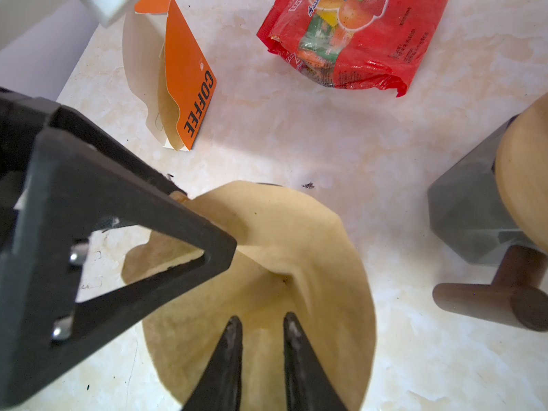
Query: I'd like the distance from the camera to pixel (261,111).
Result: Roughly 11.6 inches
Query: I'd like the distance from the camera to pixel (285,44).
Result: Roughly 10.3 inches
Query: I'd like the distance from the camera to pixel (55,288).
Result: Roughly 2.2 inches
